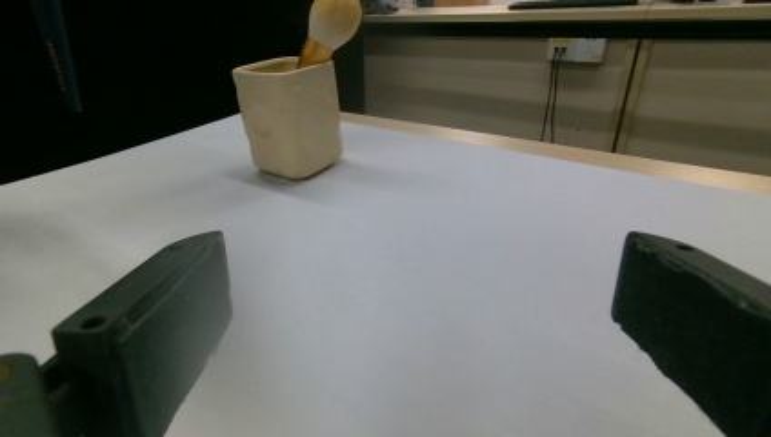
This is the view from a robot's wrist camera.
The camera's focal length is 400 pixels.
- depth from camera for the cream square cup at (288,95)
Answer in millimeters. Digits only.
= 363
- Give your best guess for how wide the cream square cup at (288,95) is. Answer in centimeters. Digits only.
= 9.8
